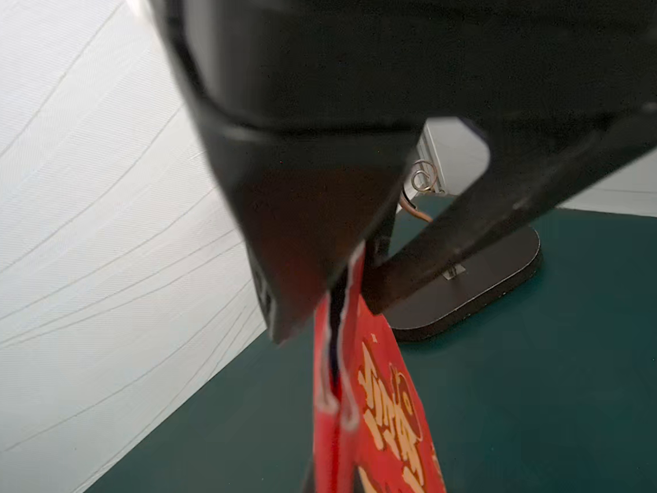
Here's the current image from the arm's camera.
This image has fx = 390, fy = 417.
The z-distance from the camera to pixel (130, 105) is 0.474 m.
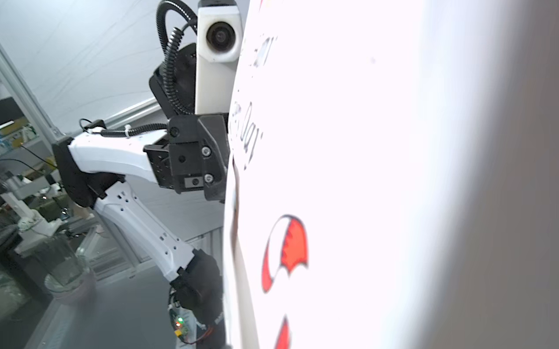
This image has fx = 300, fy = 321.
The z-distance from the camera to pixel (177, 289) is 0.521 m.
